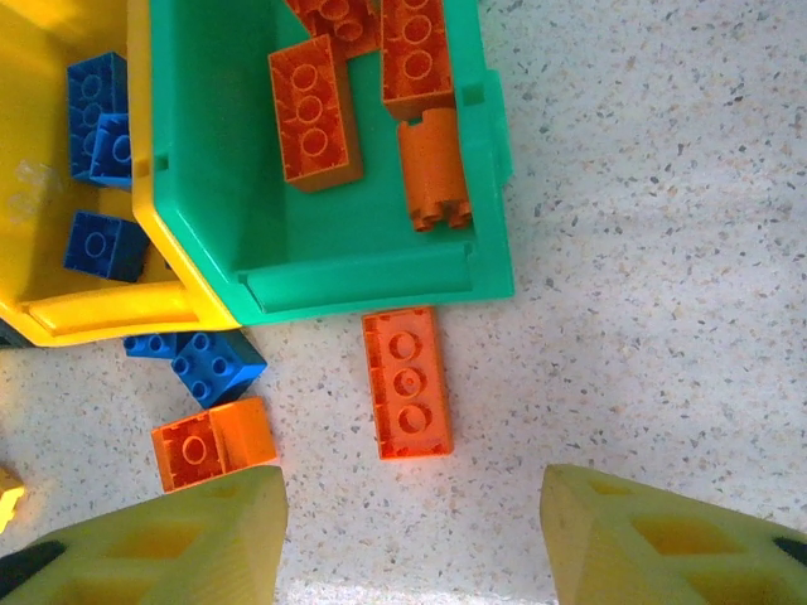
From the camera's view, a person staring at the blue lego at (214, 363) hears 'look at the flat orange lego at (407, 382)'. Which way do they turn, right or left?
Right.
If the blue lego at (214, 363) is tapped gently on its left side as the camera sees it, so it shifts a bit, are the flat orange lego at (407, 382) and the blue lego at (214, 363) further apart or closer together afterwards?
Closer together.
